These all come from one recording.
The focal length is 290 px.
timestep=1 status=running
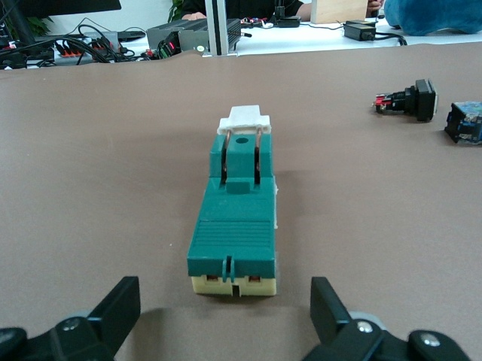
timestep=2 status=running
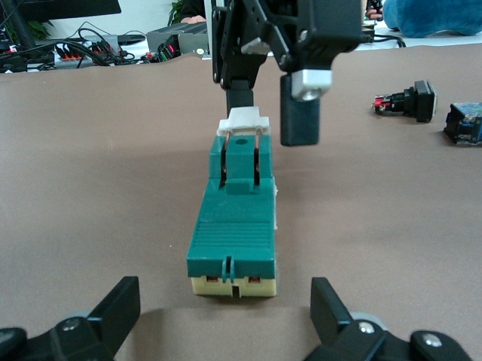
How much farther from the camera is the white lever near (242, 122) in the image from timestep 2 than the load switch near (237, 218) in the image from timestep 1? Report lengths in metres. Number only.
0.054
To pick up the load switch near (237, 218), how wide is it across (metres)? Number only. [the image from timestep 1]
0.043
